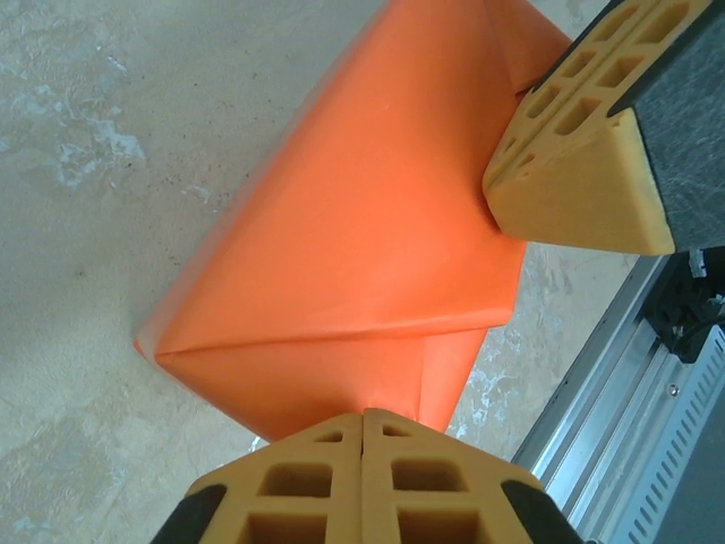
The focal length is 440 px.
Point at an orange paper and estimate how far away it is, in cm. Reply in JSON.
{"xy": [354, 282], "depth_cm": 9.8}
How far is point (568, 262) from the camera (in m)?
0.350
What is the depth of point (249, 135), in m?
0.256
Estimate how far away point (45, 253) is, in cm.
20.5
